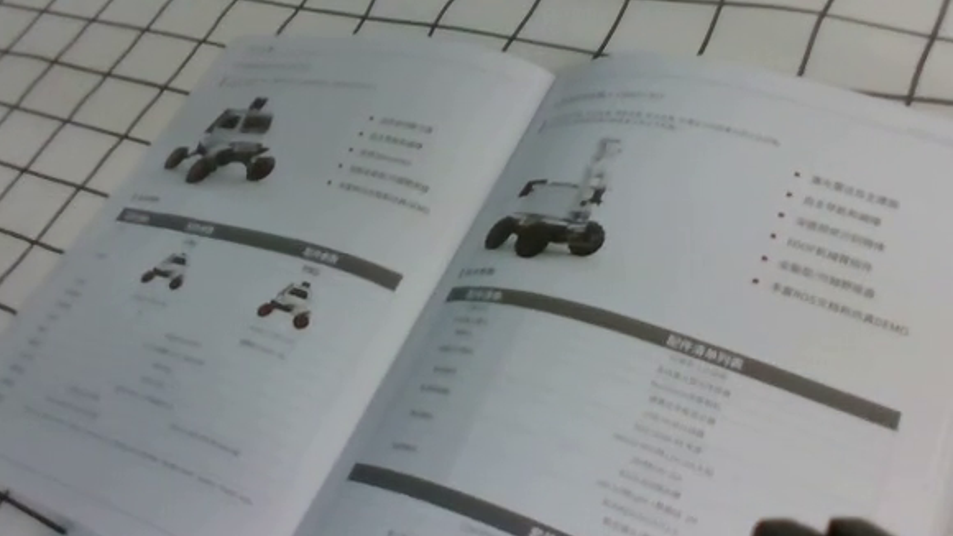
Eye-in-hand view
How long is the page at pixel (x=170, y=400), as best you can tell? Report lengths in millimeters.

approximately 281 millimeters

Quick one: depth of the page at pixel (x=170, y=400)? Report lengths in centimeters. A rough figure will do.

approximately 44 centimeters

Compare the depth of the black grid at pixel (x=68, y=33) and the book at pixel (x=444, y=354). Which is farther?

the black grid

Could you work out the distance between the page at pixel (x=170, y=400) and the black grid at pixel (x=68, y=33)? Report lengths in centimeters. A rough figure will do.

approximately 30 centimeters

